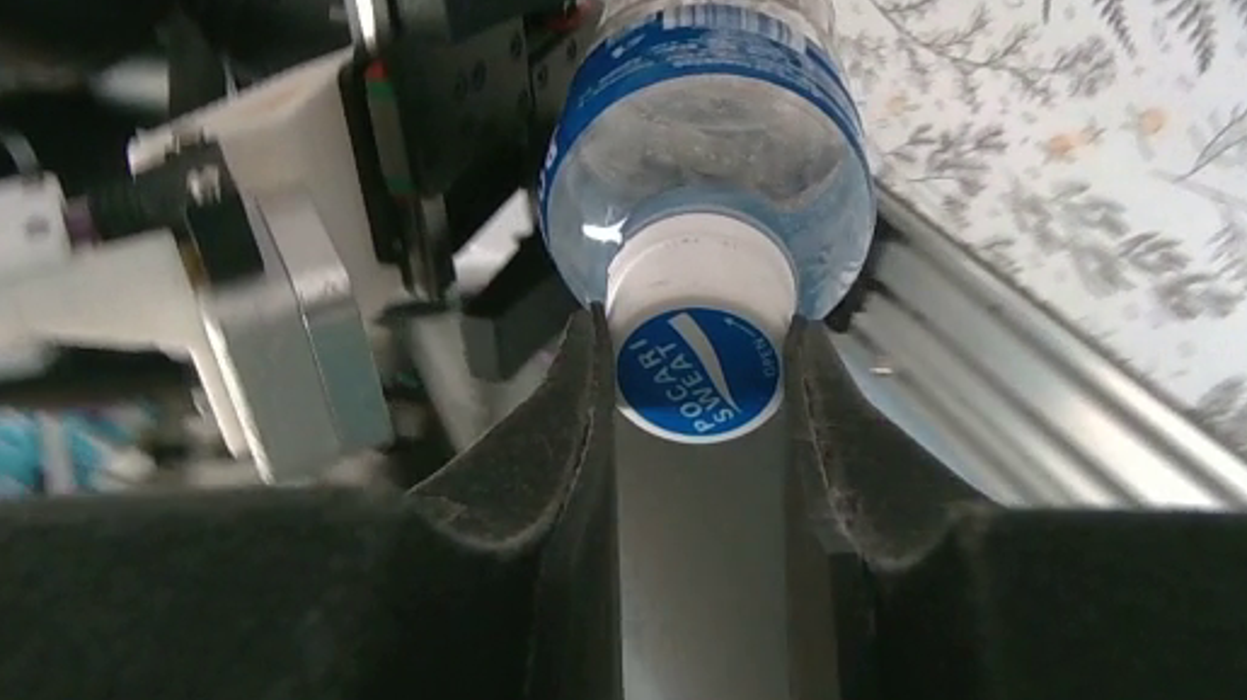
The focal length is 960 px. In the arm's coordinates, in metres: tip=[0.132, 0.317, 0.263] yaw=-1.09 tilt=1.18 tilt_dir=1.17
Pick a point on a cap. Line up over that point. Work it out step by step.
Cap: pixel (696, 371)
Where the gripper would land: (715, 331)
Offset right in the picture ≈ 0.006 m
Offset up in the picture ≈ -0.004 m
Picture right, in the arm's axes = (cos(yaw), sin(yaw)) = (cos(-1.09), sin(-1.09)) = (0.462, -0.887)
Picture up, in the arm's axes = (-sin(yaw), cos(yaw)) = (0.887, 0.462)
Move = offset right · picture right + offset up · picture up = 0.006 · (0.462, -0.887) + (-0.004) · (0.887, 0.462) = (-0.001, -0.007) m
Target = tip + move = (0.132, 0.317) + (-0.001, -0.007) = (0.131, 0.310) m
Distance to move = √((-0.001)² + (-0.007)²) = 0.007 m
Lined up before the move (within 0.02 m)? 0.007 < 0.02, so yes
